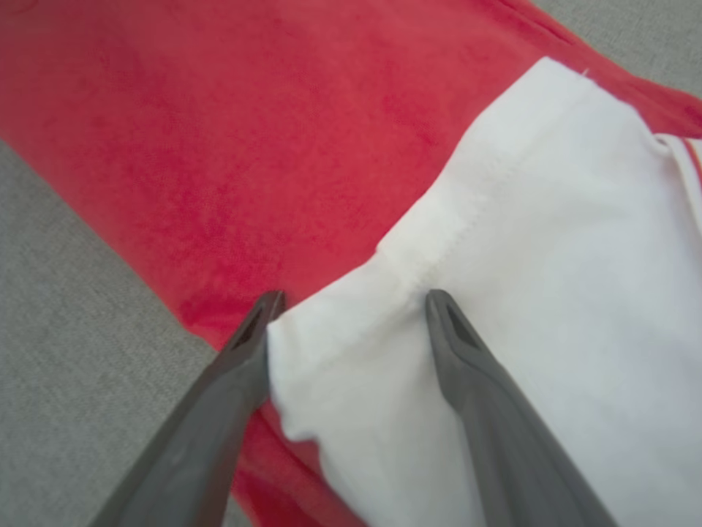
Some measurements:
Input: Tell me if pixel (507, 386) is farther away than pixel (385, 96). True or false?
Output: False.
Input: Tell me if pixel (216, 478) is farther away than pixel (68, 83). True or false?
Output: False.
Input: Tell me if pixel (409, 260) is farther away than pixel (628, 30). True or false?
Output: False.
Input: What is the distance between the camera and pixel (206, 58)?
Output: Roughly 132 mm.
